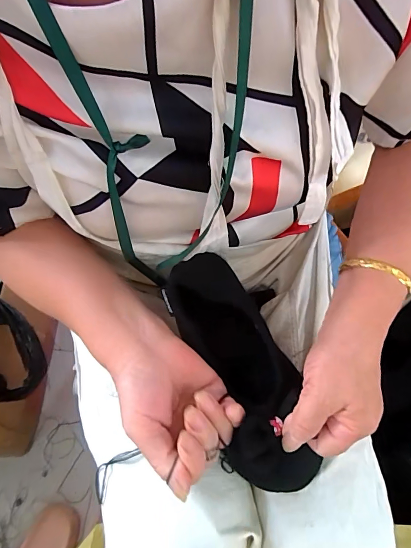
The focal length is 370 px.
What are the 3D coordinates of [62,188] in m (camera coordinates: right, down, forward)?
(-0.101, -0.061, 0.259)

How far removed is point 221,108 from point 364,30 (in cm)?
8.3

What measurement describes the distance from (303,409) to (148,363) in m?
0.12

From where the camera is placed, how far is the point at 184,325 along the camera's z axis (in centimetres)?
32.5

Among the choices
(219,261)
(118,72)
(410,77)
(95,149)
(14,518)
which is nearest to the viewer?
(118,72)

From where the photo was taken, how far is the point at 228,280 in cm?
35.5

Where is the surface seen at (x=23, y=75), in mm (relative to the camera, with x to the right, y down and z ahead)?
(-99, -109, 200)

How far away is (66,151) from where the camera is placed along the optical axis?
233 mm

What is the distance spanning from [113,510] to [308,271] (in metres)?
0.31

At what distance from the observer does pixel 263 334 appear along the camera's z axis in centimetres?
33.0

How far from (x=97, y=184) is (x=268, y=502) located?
1.009ft

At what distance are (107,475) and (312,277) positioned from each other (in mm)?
291

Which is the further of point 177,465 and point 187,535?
point 187,535

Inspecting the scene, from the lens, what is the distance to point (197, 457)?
26.4 centimetres

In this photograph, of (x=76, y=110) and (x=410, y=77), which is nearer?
(x=76, y=110)

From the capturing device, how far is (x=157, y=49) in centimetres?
18.5

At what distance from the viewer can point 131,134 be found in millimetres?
228

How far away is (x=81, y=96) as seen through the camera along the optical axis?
0.654 feet

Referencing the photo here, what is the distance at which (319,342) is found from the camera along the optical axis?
0.944 ft

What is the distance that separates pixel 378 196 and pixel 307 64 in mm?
163

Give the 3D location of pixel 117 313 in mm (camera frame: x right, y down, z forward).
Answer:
(-76, 34, 316)

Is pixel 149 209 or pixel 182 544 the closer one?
pixel 149 209

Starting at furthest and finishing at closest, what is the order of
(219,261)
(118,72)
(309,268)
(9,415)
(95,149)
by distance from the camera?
(9,415) → (309,268) → (219,261) → (95,149) → (118,72)
